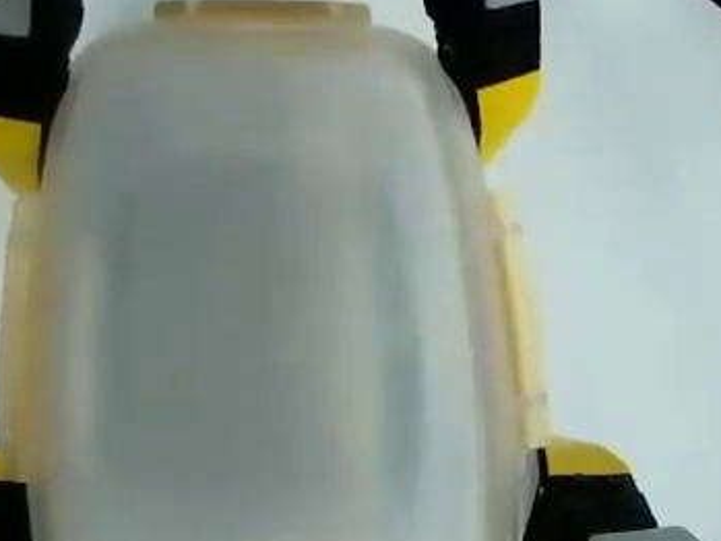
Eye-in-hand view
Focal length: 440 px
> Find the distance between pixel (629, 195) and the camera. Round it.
22 centimetres
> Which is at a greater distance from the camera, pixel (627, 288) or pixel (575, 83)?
pixel (575, 83)
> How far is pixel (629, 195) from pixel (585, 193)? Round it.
4 centimetres
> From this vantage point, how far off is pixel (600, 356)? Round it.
19 centimetres
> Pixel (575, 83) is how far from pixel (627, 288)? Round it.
13 centimetres
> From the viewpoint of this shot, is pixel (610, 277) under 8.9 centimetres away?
no
